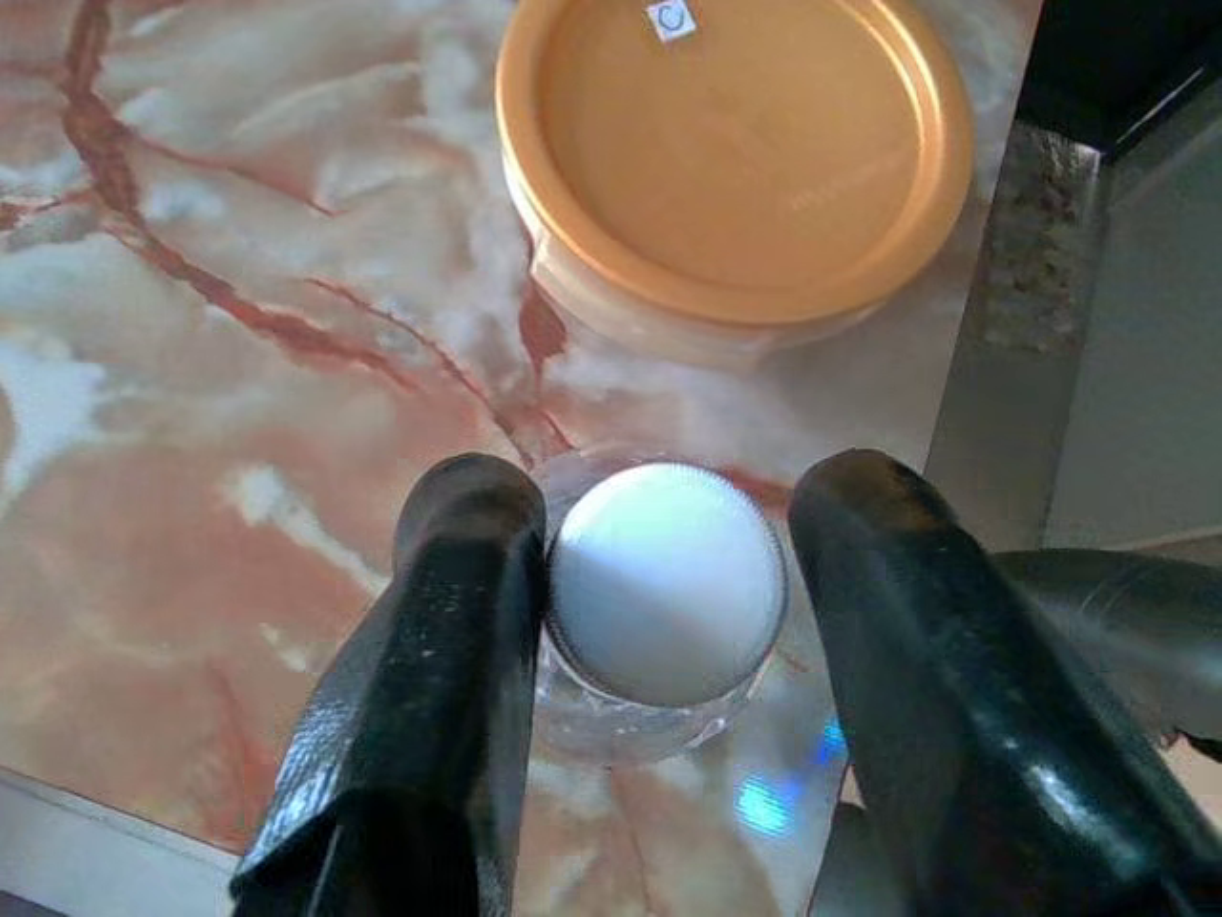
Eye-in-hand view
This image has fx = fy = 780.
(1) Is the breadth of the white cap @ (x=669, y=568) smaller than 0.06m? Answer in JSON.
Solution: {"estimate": true}
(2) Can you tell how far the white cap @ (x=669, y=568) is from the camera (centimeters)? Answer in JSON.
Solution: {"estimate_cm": 8.9}
